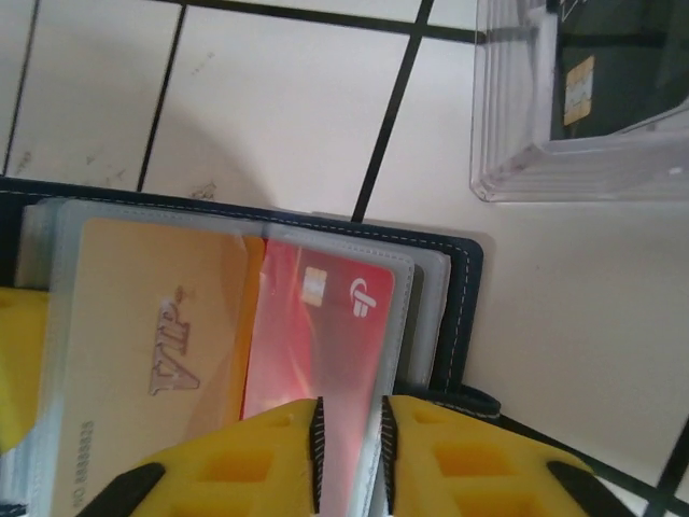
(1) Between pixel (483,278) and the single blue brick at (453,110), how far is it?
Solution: Not found
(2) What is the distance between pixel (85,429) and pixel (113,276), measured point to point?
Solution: About 4.1 centimeters
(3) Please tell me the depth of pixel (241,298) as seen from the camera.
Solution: About 14.1 centimeters
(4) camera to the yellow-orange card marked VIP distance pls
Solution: About 12.5 centimeters
